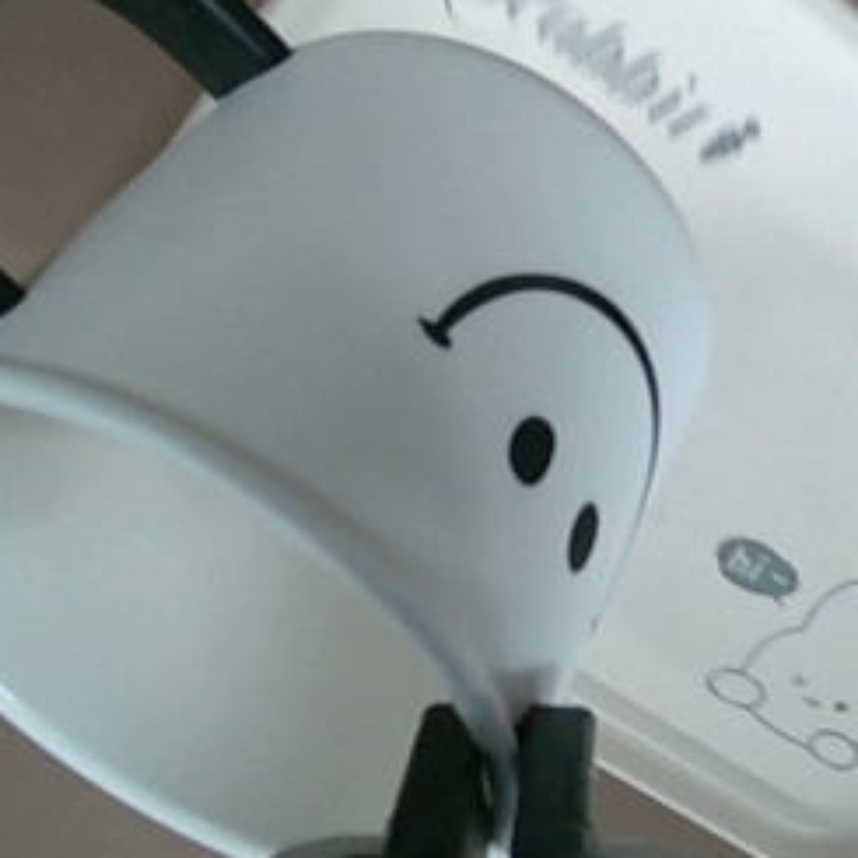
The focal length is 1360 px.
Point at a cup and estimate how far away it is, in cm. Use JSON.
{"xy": [302, 453], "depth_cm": 13.4}
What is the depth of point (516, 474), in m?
0.153
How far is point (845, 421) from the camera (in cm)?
38.1
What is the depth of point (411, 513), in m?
0.139
